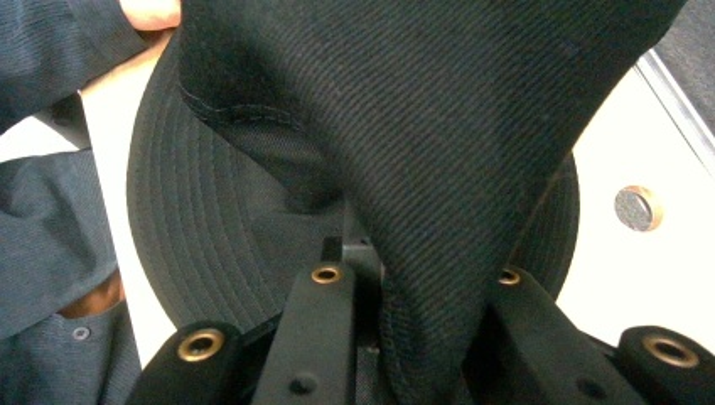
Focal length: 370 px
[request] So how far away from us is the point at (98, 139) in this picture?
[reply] Roughly 41.7 centimeters.
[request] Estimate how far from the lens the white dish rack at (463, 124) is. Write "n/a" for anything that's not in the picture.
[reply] n/a
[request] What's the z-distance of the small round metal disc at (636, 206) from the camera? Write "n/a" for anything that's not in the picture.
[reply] Roughly 37.7 centimeters.
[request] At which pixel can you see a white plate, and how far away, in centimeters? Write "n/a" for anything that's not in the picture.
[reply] n/a
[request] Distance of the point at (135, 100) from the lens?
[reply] Roughly 42.8 centimeters.
